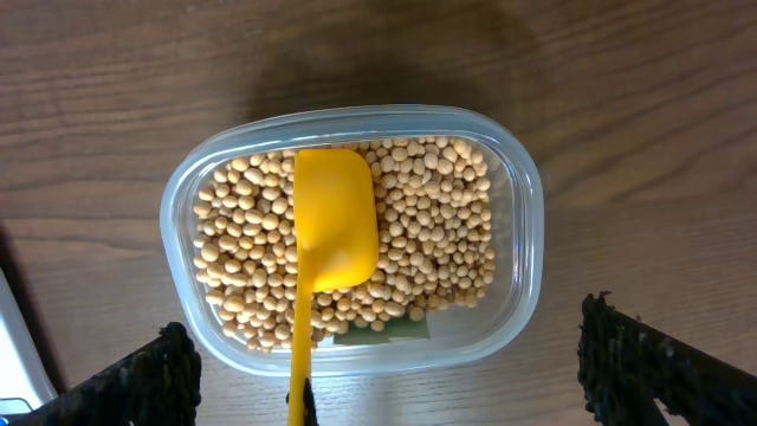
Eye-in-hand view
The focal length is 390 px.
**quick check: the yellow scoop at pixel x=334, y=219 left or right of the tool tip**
left

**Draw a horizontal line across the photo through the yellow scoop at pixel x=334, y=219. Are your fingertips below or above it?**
below

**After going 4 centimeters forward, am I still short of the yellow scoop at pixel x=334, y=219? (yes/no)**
yes

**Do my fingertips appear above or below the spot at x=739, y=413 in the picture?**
above

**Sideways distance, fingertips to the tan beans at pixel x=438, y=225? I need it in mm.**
right by 31 millimeters

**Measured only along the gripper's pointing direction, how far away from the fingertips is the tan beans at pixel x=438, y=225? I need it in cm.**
9.9 centimeters

